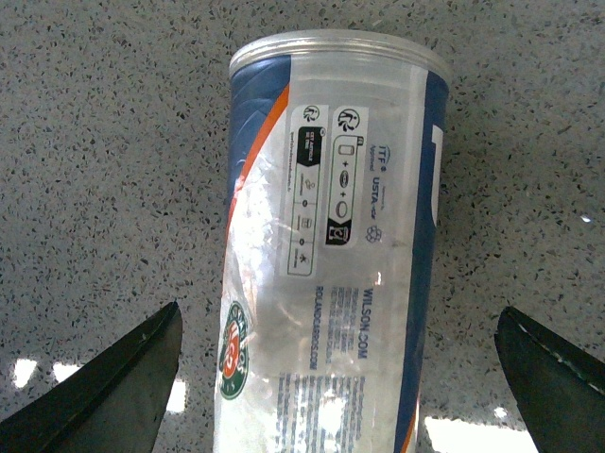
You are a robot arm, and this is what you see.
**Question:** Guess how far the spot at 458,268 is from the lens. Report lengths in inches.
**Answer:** 6.3 in

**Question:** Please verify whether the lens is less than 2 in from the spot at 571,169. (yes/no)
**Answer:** No

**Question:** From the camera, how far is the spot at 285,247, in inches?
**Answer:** 3.9 in

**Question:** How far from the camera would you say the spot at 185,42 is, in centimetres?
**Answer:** 17.6 cm

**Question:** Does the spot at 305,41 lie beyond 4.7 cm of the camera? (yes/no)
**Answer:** Yes

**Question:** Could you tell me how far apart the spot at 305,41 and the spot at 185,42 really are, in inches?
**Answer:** 4.1 in

